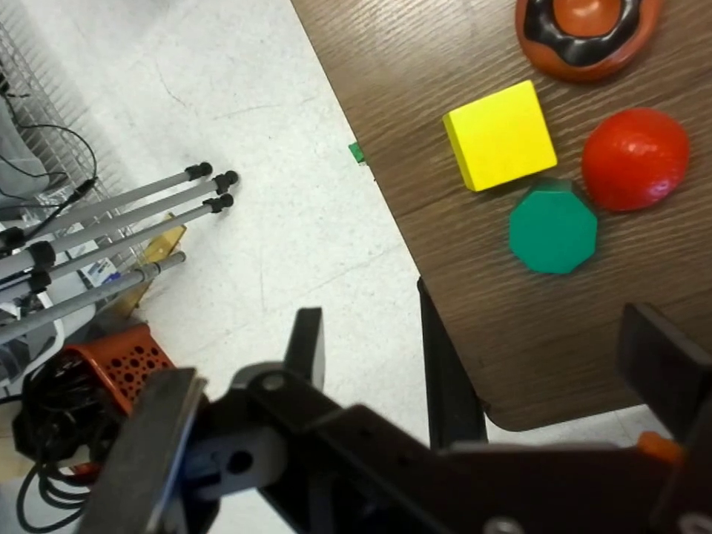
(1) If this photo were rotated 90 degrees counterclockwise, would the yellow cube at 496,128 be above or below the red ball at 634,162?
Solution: below
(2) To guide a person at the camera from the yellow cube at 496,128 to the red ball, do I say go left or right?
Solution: right
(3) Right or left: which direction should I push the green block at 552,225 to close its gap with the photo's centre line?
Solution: left
